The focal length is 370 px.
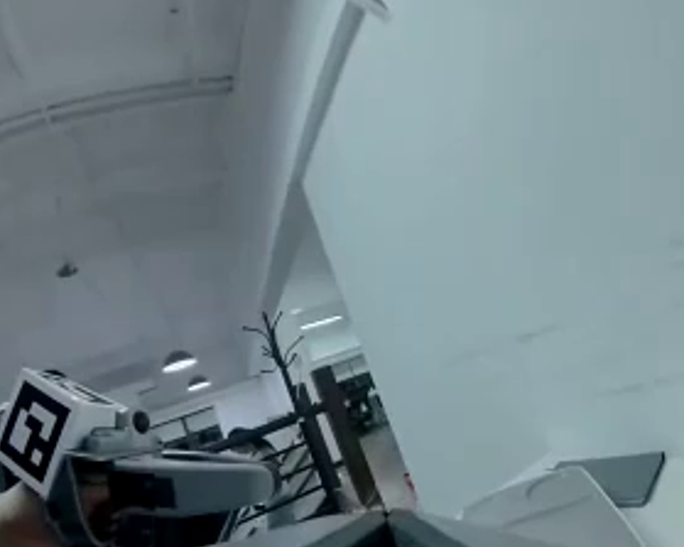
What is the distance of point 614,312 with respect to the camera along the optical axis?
1.796 ft

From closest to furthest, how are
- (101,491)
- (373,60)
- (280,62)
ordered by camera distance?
1. (101,491)
2. (373,60)
3. (280,62)

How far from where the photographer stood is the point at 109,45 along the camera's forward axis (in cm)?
210.2

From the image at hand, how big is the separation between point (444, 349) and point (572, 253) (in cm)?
55.9

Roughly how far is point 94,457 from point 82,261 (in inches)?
189.66

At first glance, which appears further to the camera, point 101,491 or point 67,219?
point 67,219

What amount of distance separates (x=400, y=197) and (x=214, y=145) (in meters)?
2.878

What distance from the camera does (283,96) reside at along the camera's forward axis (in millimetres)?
1821

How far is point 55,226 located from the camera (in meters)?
3.481

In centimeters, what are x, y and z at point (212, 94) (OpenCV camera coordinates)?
(-101.8, -139.8, 277.6)

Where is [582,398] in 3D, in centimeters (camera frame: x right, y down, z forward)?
(49.0, 24.7, 63.0)

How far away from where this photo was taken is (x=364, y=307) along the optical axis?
159.7 centimetres

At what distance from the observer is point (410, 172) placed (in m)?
1.066

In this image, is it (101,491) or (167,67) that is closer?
(101,491)

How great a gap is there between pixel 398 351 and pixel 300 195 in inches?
45.22

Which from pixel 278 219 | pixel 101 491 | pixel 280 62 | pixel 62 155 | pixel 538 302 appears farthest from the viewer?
pixel 62 155

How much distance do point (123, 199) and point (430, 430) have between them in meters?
3.746

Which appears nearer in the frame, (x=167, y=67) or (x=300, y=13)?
(x=300, y=13)

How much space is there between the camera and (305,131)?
5.290ft

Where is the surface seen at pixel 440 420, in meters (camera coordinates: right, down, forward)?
(0.339, 0.513, 1.193)

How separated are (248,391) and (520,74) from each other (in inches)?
206.50

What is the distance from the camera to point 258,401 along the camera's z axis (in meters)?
5.045

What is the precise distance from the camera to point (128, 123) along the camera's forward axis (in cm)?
283.4
